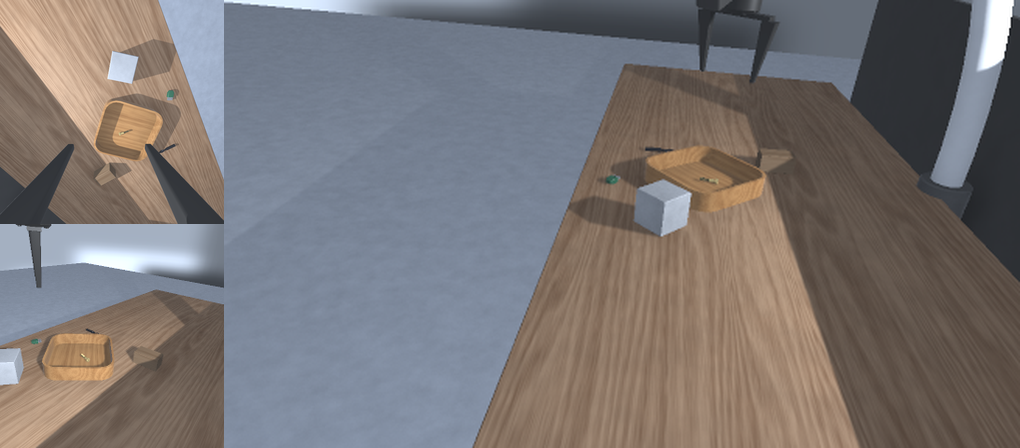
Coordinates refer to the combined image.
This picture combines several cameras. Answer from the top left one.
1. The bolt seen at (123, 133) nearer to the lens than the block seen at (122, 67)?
No
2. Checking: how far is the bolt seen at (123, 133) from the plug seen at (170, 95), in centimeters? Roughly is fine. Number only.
17
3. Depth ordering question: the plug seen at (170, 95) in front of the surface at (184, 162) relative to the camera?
Yes
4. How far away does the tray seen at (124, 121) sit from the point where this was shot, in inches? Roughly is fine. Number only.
13
